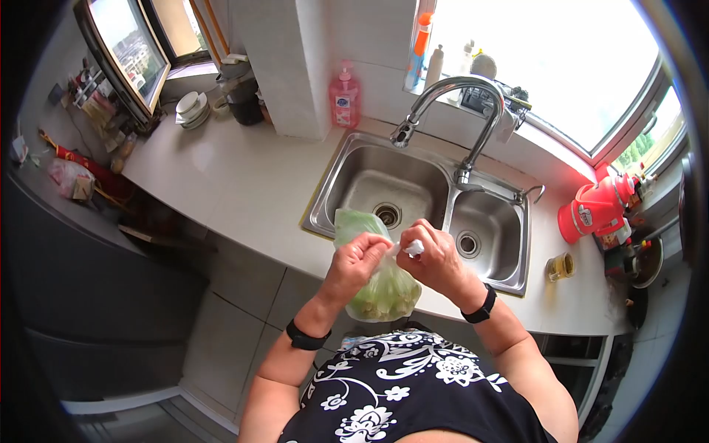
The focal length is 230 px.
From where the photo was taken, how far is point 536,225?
0.650 meters

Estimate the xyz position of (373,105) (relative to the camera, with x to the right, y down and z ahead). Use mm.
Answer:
(79, -399, 786)

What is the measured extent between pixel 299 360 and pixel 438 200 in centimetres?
71.5

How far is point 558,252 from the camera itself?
586 millimetres

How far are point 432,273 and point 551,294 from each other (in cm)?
69.0

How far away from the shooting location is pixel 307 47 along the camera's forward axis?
455 millimetres

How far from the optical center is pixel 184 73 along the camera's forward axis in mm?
934

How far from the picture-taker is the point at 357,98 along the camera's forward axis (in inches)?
26.82

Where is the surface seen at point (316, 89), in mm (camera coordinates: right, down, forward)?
(-104, -356, 586)

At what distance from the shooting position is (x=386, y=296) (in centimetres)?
32.6

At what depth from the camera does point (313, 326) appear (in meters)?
0.298

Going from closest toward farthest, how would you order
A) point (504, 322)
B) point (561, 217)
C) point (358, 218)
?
1. point (504, 322)
2. point (358, 218)
3. point (561, 217)

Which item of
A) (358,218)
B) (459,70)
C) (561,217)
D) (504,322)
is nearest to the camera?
(504,322)

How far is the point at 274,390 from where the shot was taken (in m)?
0.250

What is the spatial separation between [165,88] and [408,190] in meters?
1.718

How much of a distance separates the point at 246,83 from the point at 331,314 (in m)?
0.800

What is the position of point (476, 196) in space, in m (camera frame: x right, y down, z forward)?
(0.497, -0.064, 0.814)

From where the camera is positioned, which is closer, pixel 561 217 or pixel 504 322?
pixel 504 322

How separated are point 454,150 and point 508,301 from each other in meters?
0.571

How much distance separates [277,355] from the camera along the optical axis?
28.5cm

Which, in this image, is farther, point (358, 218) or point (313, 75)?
point (313, 75)

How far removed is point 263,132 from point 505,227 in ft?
3.312

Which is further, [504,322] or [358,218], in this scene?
[358,218]
